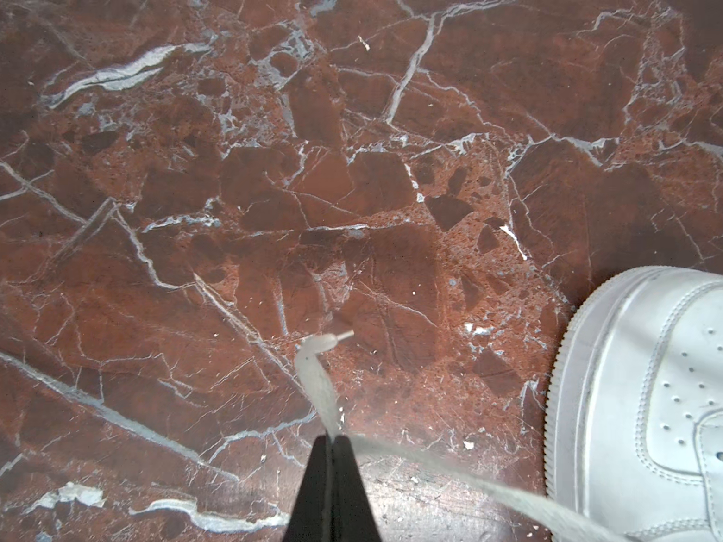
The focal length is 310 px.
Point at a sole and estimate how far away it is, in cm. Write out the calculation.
Location: (589, 328)
Opposite edges: (548, 496), (630, 270)
Apparent size = √((630 - 548)² + (496 - 270)²) = 240 px
Physical size ≈ 14.4 cm
Distance = focal length × physical size / apparent size = 310 × 14.4 / 240 = 18.6 cm
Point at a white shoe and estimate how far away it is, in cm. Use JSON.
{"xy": [663, 426], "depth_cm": 15.9}
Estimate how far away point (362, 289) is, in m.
0.216
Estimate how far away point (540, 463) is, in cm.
20.7
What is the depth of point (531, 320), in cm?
21.2
